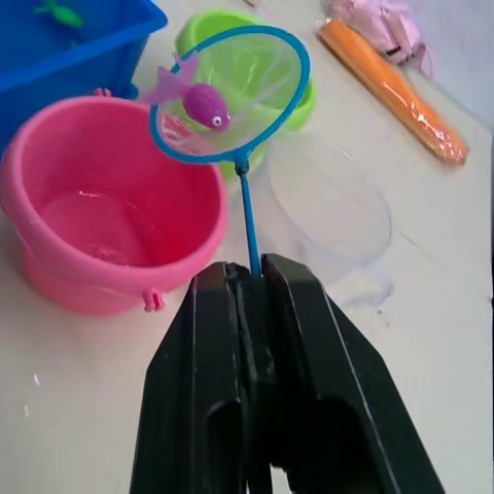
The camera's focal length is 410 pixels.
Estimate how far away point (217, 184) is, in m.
0.216
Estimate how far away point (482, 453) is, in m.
0.327
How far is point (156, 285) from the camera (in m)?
0.183
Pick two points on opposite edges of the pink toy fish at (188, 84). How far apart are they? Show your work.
Real size: about 3.6 cm
Edge pixels: (157, 72), (224, 99)
Apparent size = sqrt((224 - 157)^2 + (99 - 72)^2) = 72 px
